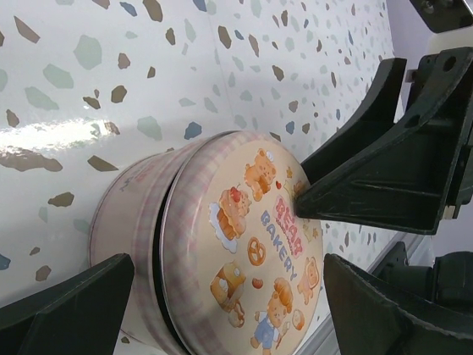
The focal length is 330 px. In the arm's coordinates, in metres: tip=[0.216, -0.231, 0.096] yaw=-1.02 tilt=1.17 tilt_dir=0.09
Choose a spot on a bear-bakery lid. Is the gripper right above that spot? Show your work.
Bear-bakery lid: pixel (239, 230)
Where the gripper would land: (223, 260)
Gap right in the picture ≈ 0.013 m
Gap up in the picture ≈ 0.015 m
Picture right, in the arm's axes = (cos(yaw), sin(yaw)) = (cos(-1.02), sin(-1.02)) = (0.523, -0.852)
Picture up, in the arm's axes = (-sin(yaw), cos(yaw)) = (0.852, 0.523)
Move = gap right * picture right + gap up * picture up = 0.013 * (0.523, -0.852) + 0.015 * (0.852, 0.523) = (0.020, -0.003) m
Goal = tip + move = (0.216, -0.231) + (0.020, -0.003) = (0.236, -0.234) m
Distance to move = sqrt(0.020^2 + (-0.003)^2) = 0.02022 m
Lined up (within 0.02 m)? 0.02022 >= 0.02, so no
